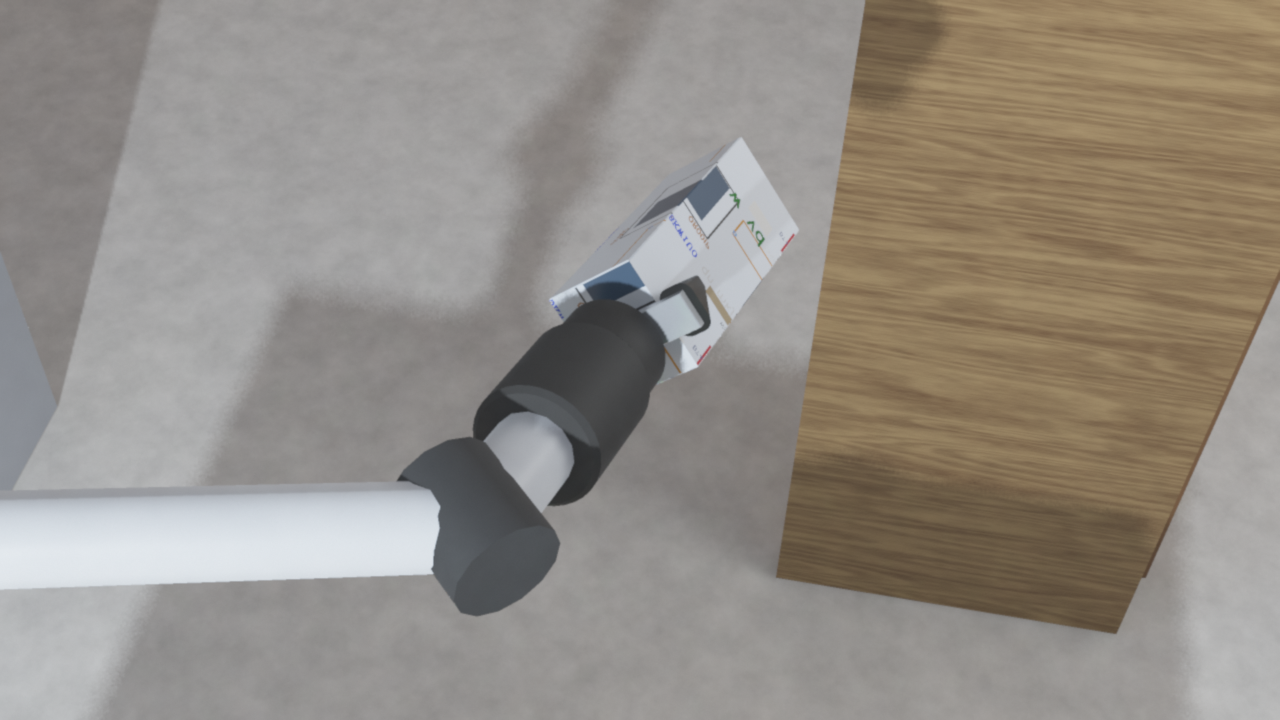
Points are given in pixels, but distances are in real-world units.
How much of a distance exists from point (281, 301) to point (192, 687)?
2.312 ft

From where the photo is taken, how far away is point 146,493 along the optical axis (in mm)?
727

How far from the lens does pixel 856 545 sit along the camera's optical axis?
87.93 inches

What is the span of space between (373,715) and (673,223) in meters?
1.375

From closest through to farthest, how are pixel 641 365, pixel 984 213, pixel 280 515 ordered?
pixel 280 515
pixel 641 365
pixel 984 213

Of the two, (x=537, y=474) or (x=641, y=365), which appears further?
(x=641, y=365)

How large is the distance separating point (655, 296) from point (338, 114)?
215.4 centimetres

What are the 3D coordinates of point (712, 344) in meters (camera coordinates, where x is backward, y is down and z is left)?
(-0.947, -0.009, -0.041)

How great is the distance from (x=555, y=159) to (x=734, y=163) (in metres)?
1.886

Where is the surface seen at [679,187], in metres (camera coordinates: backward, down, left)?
(-1.022, -0.106, -0.024)

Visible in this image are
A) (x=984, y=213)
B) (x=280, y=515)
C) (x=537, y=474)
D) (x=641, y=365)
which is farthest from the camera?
(x=984, y=213)

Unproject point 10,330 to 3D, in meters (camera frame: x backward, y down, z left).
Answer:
(-2.312, -0.041, 0.879)

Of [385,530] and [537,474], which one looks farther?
[537,474]

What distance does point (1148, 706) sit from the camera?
7.239 ft

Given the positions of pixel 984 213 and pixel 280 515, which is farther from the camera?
pixel 984 213

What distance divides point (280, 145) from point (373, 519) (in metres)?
2.270

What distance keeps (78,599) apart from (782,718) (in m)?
0.974

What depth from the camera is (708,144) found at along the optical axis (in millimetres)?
2936

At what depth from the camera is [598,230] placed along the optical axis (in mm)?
2783

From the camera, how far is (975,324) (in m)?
1.885

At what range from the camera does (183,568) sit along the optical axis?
0.723 metres

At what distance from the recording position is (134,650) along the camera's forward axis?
222.3 centimetres

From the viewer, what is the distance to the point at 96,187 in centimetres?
282.1
